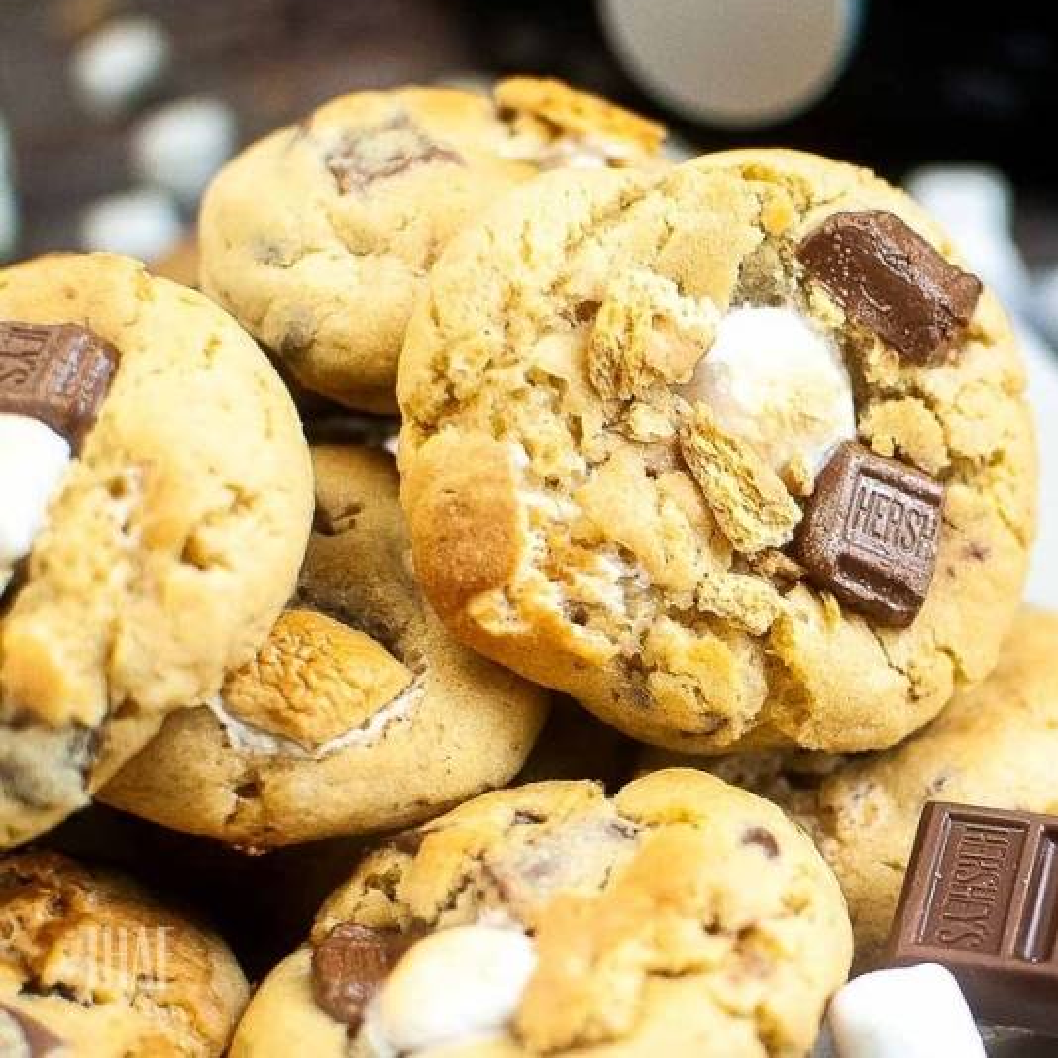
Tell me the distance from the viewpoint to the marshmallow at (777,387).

Somewhere near 30.7 cm.

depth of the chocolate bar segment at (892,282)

About 31.2 cm from the camera.

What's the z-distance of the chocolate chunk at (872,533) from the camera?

Roughly 30.9 cm from the viewpoint.

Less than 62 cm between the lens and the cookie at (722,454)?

Yes

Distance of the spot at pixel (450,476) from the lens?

Around 30.0 cm.

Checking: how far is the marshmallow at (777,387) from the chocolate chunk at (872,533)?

It comes to 2.0 cm.

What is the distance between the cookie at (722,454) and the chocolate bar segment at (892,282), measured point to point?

About 2.9 cm apart.

